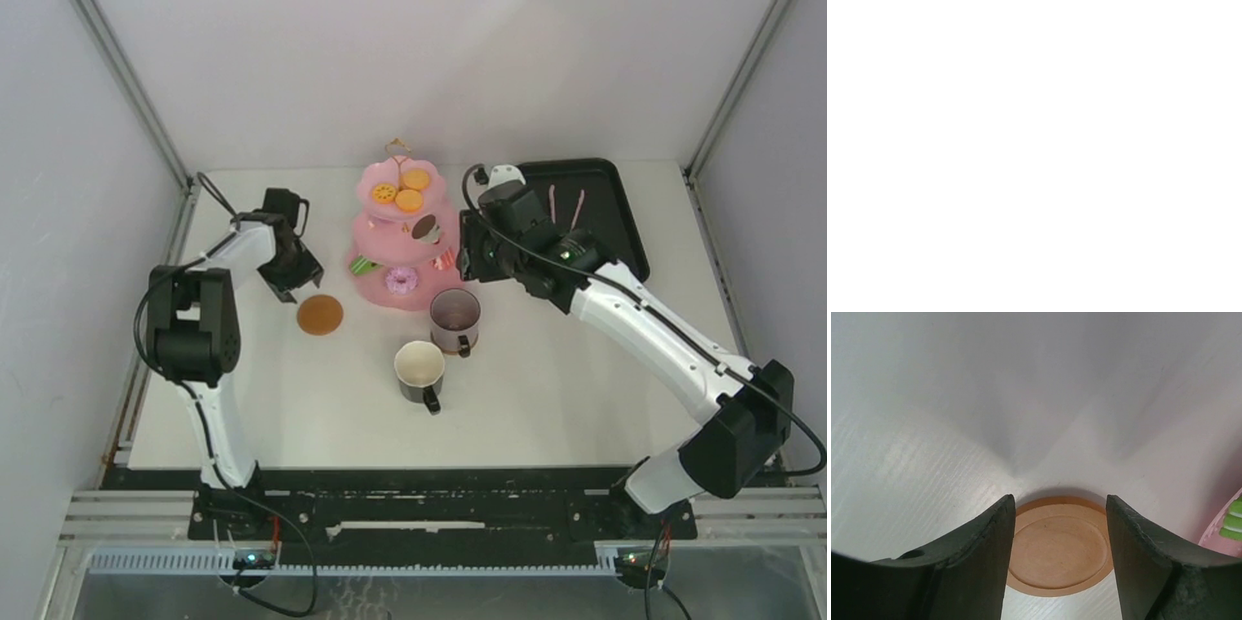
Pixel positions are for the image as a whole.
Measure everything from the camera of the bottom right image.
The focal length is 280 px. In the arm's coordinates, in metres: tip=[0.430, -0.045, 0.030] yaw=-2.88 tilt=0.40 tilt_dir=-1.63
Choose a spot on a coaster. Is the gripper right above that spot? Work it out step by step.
Coaster: pixel (1060, 546)
Where the gripper would land: (1056, 483)
Gap right in the image ≈ 0.000 m
Gap up in the image ≈ -0.039 m
Image right, in the arm's axes = (cos(yaw), sin(yaw)) = (cos(-2.88), sin(-2.88)) = (-0.966, -0.259)
Image up, in the arm's axes = (-sin(yaw), cos(yaw)) = (0.259, -0.966)
Move = gap right × image right + gap up × image up = 0.000 × (-0.966, -0.259) + (-0.039) × (0.259, -0.966) = (-0.010, 0.038) m
New position = tip + move = (0.430, -0.045) + (-0.010, 0.038) = (0.420, -0.007) m
Distance to move = √((-0.010)² + 0.038²) = 0.039 m
Lined up (within 0.02 m)? 0.039 ≥ 0.02, so no
